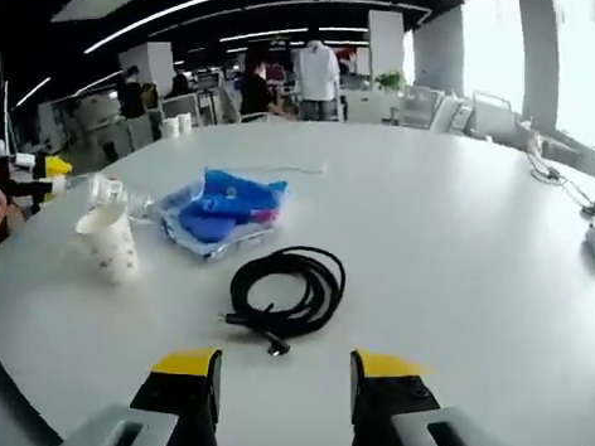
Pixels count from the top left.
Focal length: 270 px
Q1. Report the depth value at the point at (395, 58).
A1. 451.0 cm.

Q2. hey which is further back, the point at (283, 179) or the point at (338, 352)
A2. The point at (283, 179) is farther.

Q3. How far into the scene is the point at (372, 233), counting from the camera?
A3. 34.3 cm, roughly.

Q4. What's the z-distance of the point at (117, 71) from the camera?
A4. The point at (117, 71) sits about 405.1 cm away.

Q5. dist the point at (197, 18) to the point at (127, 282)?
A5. Looks like 596.8 cm.

